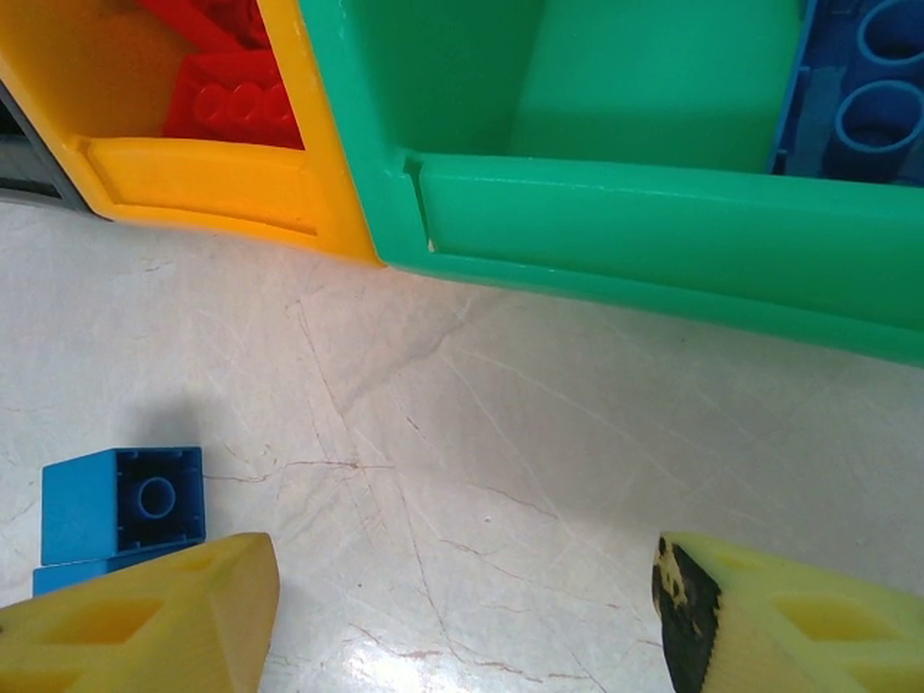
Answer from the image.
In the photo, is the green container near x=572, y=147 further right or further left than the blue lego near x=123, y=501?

right

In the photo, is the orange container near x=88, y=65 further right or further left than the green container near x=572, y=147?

left

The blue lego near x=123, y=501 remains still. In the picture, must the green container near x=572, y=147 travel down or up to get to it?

down

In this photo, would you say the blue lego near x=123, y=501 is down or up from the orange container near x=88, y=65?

down

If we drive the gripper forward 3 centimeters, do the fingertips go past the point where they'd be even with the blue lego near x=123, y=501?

nope

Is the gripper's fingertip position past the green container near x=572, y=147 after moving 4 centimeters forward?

nope

